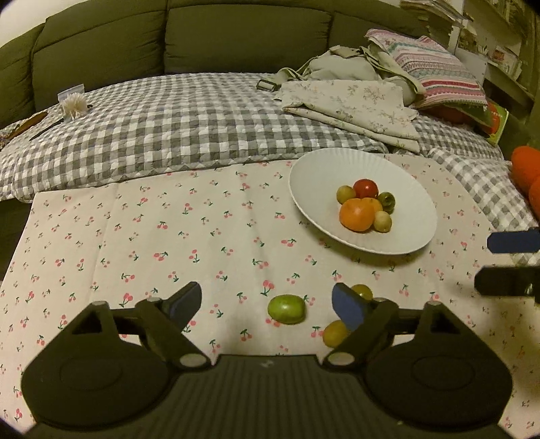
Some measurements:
> what is distance of pixel (402, 328) to the camera
(Unit: centimeters) Answer in JSON.
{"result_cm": 7.9}
> Find the distance between pixel (357, 142) and the camera. (Unit: centimeters) Answer in JSON.
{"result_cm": 42.1}
> how far is it pixel (403, 209) to pixel (287, 139)
(Unit: centimeters) Answer in JSON.
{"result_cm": 21.4}
> For the log: distance between pixel (413, 191) and pixel (357, 142) in centimeters? Answer in JSON.
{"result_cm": 14.8}
> In terms of distance from the camera, does pixel (413, 191) exceed pixel (287, 139)? Answer in JSON.
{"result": false}
> Can you estimate how far pixel (402, 328) is from pixel (364, 114) in centimeters? Answer in JSON.
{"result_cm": 51.5}
> Quick one: depth of pixel (403, 209) in centimeters? Answer in JSON.
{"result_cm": 32.0}
> What's the distance to pixel (364, 114) from the camera position in centimeters? Answer in JSON.
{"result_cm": 47.9}
